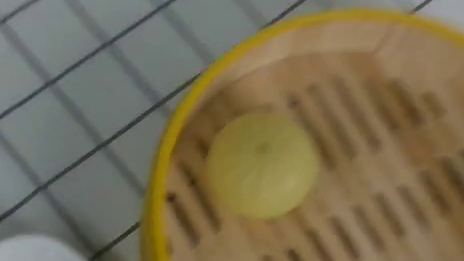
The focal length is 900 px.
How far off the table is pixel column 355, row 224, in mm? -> about 24 mm
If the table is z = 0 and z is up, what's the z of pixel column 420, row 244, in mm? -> about 24 mm
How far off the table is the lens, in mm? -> about 474 mm
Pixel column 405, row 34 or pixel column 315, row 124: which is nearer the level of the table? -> pixel column 315, row 124
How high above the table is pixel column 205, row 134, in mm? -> about 42 mm
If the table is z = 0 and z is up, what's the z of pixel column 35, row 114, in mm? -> about 0 mm
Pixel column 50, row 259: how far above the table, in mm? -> about 21 mm
